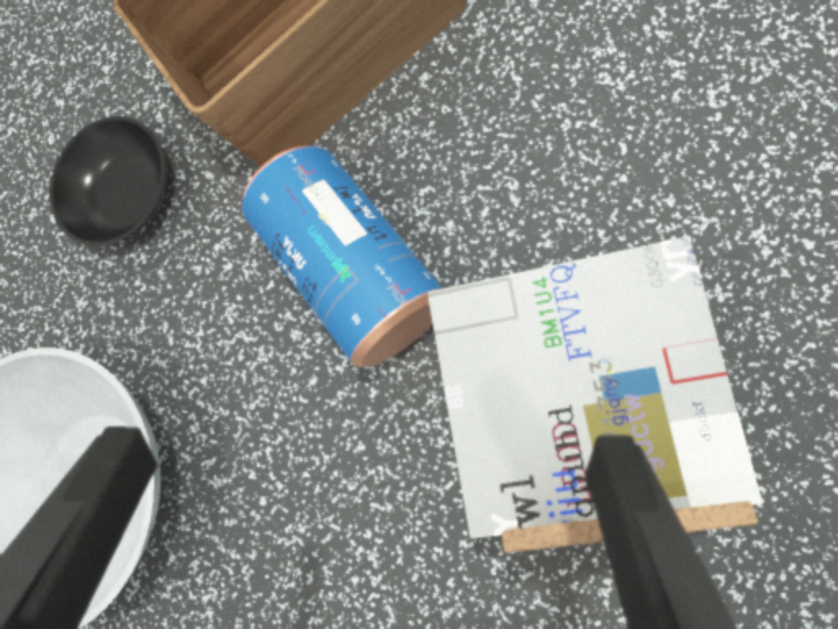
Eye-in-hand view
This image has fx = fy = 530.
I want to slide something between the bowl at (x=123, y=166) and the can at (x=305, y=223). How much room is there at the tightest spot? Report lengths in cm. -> 8
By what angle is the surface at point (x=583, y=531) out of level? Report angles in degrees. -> 15
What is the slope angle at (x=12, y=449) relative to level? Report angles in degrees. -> 47
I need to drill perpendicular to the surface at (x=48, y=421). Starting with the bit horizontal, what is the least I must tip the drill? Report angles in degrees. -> 45
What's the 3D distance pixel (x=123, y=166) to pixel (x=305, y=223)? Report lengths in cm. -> 20
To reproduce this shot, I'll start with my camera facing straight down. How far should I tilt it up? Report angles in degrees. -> 15
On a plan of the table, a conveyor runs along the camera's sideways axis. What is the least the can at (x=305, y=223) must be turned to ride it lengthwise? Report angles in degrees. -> 52
